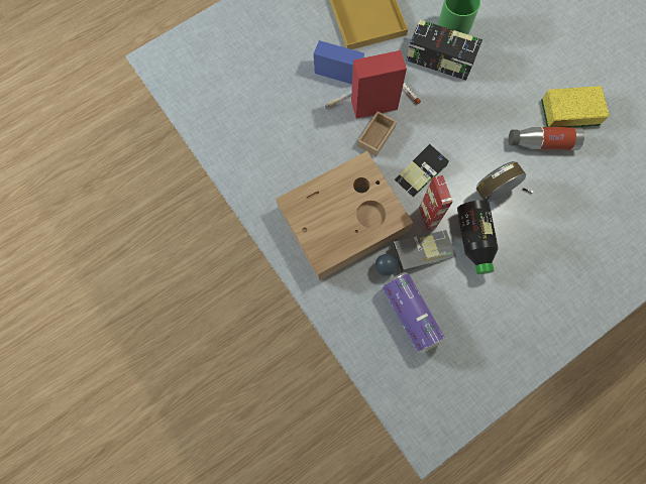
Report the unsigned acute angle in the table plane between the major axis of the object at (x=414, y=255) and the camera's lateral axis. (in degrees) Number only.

16

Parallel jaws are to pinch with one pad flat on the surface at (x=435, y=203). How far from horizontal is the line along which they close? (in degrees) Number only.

0

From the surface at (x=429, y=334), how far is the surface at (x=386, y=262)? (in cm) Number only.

14.3

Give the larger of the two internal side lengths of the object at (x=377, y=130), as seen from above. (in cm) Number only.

6.9

